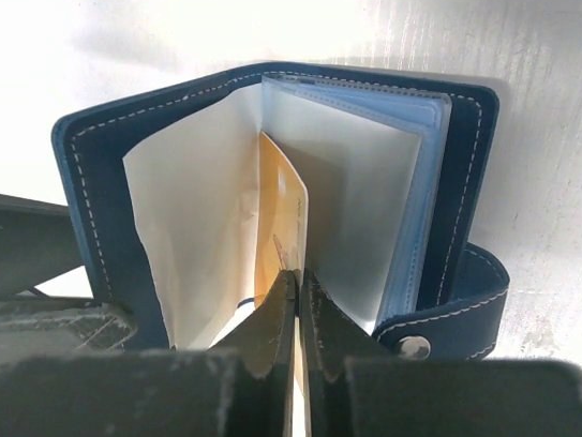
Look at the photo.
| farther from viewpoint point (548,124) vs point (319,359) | Point (548,124). |
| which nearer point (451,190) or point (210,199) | Point (451,190). |
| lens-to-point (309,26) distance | 5.6 inches. |
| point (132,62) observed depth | 7.5 inches. |
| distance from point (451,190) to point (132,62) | 5.9 inches. |
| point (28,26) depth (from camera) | 8.5 inches. |
